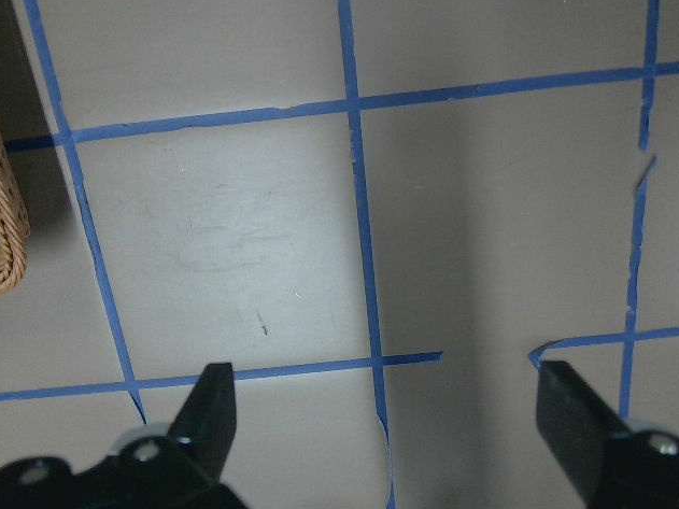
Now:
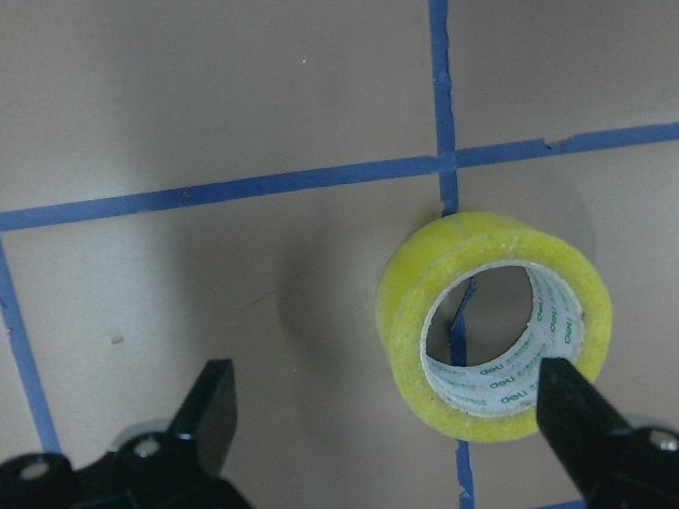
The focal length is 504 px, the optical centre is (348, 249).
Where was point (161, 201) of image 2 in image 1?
[460, 93]
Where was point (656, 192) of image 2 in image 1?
out of view
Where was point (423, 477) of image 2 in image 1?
[602, 299]
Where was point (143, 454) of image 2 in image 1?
on the gripper
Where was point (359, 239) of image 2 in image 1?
[583, 124]
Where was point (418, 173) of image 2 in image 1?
[628, 79]
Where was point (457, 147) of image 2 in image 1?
[657, 61]
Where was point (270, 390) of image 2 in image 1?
[509, 228]
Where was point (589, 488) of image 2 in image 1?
on the gripper
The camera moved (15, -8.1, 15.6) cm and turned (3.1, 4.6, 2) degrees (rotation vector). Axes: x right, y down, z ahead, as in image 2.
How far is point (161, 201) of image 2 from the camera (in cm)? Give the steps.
Match in image 1: (460, 93)
Lens distortion: small
Corrected for the turn = (460, 93) rotated by (-3.1, -4.6, -2) degrees = (412, 121)
Disparity in x = 412 - 161 = 251 px
Pixels from centre = 412 - 348 = 64 px
Depth = (focal length * move right - pixels from centre * move ahead) / disparity = (504 * 15 - 64 * 15.6) / 251 = (7560 - 998.4) / 251 = 6561.6 / 251 = 26.1 cm
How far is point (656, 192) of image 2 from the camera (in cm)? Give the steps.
Match in image 1: out of view, so can't triangulate
Estimated depth ≈ 28.6 cm
